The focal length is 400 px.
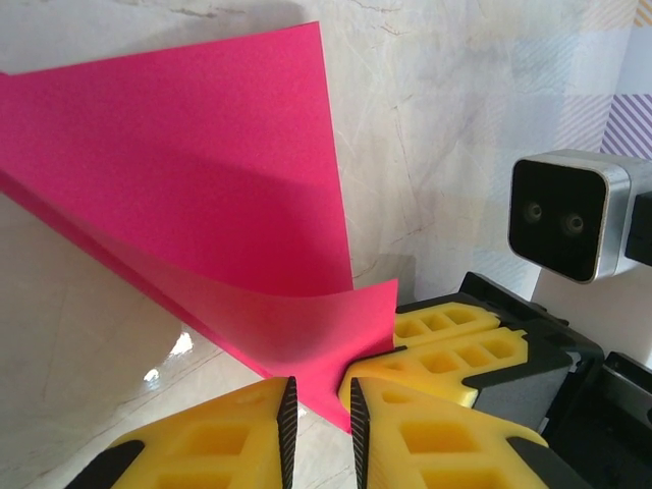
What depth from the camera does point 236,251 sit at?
0.100 m

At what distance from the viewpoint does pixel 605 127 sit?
1.822 ft

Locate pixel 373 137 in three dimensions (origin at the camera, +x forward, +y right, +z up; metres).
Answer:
(0.136, 0.018, 0.037)

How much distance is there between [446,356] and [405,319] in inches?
0.93

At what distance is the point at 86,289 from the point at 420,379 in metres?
0.093

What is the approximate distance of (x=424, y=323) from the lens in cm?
15.3

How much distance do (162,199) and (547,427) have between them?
0.153 m

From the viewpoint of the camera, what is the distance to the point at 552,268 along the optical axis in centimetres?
15.3

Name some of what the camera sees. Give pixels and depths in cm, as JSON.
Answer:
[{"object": "paper", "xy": [204, 204], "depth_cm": 9.1}]

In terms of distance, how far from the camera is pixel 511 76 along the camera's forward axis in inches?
8.73

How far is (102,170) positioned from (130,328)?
0.112ft

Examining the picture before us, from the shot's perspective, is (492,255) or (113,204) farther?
(492,255)

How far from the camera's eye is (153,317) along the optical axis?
8.9cm

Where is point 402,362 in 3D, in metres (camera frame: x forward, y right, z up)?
(0.128, 0.027, -0.037)

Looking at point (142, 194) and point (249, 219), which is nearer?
point (142, 194)

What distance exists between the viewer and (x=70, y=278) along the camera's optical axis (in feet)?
0.244

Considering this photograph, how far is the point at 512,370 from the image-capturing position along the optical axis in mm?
123

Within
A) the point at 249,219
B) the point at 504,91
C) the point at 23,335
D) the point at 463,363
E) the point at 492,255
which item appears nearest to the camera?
the point at 23,335
